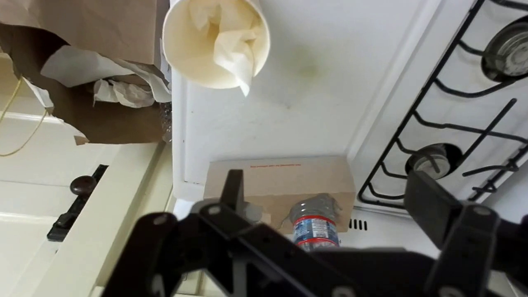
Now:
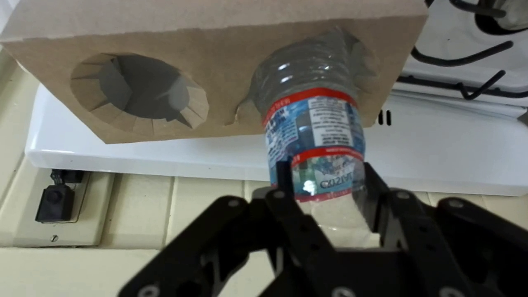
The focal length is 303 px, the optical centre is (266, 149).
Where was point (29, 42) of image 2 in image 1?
[213, 198]
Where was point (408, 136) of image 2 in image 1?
[378, 236]
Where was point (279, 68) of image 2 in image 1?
[300, 206]
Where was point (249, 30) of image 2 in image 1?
[291, 195]
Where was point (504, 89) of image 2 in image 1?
hidden
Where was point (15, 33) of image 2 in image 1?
[209, 195]
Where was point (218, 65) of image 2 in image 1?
[277, 206]
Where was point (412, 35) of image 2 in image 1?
[352, 197]
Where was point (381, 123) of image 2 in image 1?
[361, 228]
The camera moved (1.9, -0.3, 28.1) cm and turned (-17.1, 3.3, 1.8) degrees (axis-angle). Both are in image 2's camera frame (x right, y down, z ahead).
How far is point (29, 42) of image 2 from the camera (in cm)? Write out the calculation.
Match in image 1: (213, 198)
Lens distortion: small
With the camera's turn undone = (213, 198) rotated by (17.1, -3.3, -1.8) degrees = (195, 109)
Shift in x = 195 − 29 = 166 px
Pixels from centre = 195 − 266 = -71 px
Depth = (focal length × move right − pixels from centre × move ahead) ÷ shift = (303 × 1.9 − (-71) × 28.1) ÷ 166 = (575.7 − (-1995.1)) ÷ 166 = 2570.8 ÷ 166 = 15.5 cm
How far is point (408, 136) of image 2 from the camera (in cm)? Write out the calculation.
Match in image 1: (378, 236)
Lens distortion: small
With the camera's turn undone = (378, 236) rotated by (17.1, -3.3, -1.8) degrees = (356, 139)
Shift in x = 356 − 408 = -52 px
Pixels from centre = 356 − 266 = 90 px
Depth = (focal length × move right − pixels from centre × move ahead) ÷ shift = (303 × 1.9 − 90 × 28.1) ÷ (-52) = (575.7 − 2529) ÷ (-52) = -1953.3 ÷ (-52) = 37.6 cm
